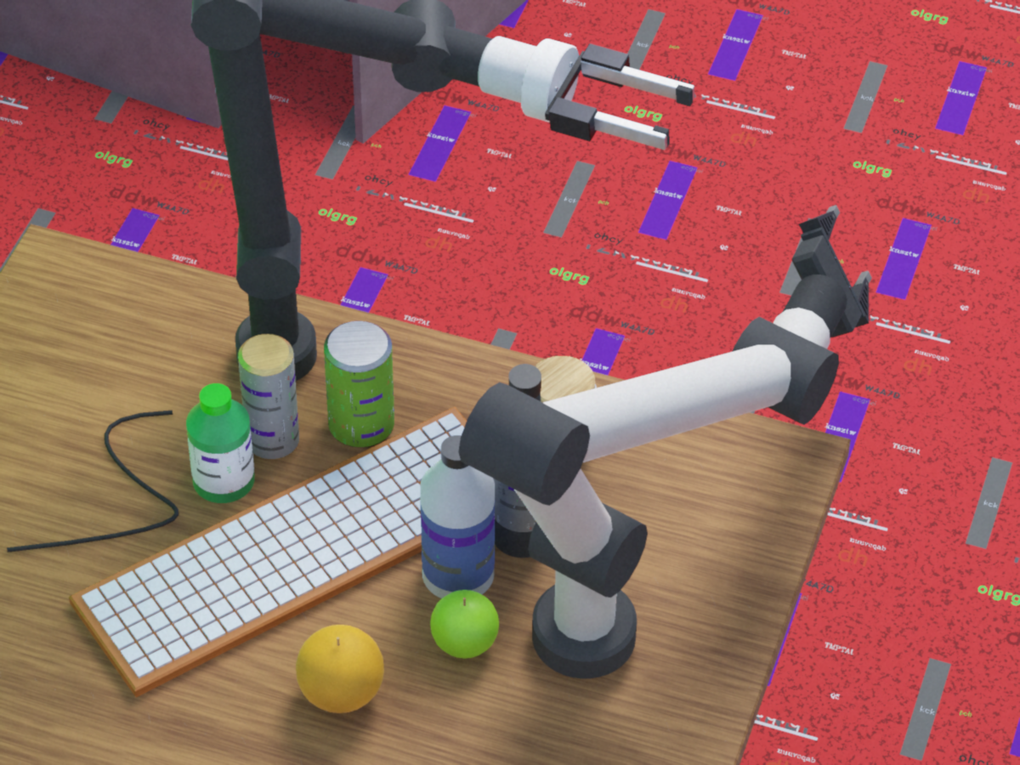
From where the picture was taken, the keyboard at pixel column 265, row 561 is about 285cm away.
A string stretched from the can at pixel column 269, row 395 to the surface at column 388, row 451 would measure 14cm.
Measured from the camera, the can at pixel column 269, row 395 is 288cm away.
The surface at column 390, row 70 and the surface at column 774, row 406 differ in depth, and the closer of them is the surface at column 774, row 406.
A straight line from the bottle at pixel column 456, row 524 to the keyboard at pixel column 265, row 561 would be 21cm long.
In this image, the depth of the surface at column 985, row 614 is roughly 387cm.
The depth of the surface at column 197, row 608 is 282cm.
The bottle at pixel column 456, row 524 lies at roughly 276cm from the camera.
